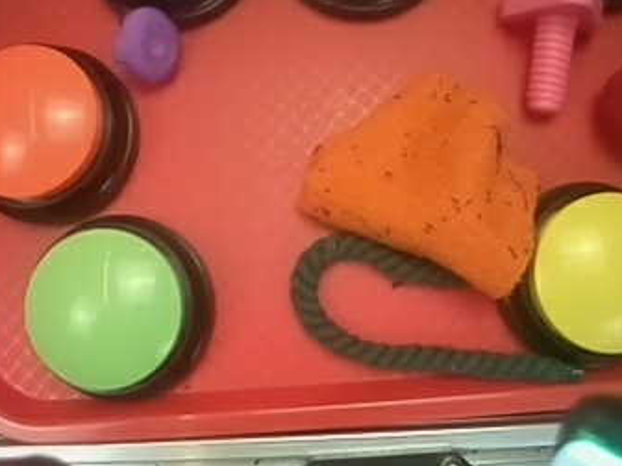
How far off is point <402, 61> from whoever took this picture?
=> 30.7cm
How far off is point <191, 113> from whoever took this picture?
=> 30.5cm
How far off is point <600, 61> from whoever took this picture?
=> 31.1cm
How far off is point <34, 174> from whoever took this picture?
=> 27.5cm
